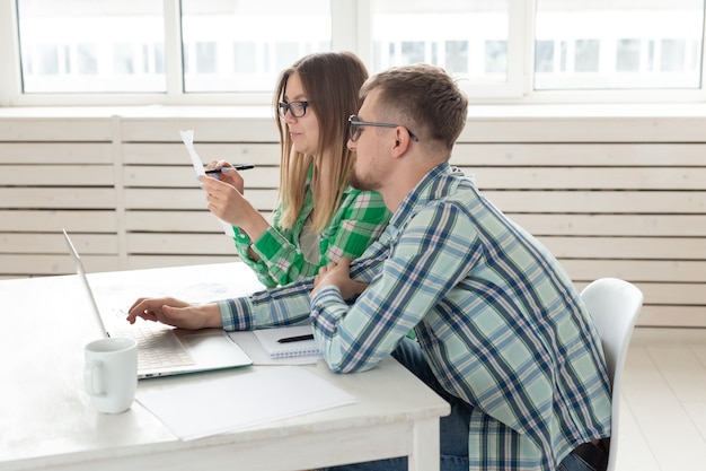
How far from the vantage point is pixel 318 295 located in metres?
1.75

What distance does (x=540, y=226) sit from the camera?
390cm

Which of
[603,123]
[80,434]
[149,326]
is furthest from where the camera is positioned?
[603,123]

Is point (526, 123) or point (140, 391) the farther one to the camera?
point (526, 123)

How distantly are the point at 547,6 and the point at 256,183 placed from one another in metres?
1.49

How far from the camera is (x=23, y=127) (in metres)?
4.01

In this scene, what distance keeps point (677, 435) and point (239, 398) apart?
1939mm

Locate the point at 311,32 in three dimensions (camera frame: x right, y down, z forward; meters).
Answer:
(-0.18, -0.91, 4.35)

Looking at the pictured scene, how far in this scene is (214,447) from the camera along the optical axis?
1.37 metres

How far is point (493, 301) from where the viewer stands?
1682 mm

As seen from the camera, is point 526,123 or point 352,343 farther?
point 526,123

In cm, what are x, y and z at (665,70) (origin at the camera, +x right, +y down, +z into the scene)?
(138, -72, 429)

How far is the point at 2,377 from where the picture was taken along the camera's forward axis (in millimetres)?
1592

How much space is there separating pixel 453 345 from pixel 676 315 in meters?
2.49

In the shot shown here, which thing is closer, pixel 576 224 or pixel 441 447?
pixel 441 447

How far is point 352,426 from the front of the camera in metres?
1.41

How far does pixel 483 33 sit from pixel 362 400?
10.1 feet

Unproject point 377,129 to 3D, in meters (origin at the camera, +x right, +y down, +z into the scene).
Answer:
(0.05, -0.20, 1.81)

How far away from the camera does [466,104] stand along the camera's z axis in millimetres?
1837

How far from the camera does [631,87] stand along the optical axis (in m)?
4.30

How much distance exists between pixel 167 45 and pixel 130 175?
693mm

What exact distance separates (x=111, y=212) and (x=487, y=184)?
1.56 meters

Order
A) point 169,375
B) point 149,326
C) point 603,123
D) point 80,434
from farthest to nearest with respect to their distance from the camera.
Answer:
point 603,123 > point 149,326 > point 169,375 > point 80,434
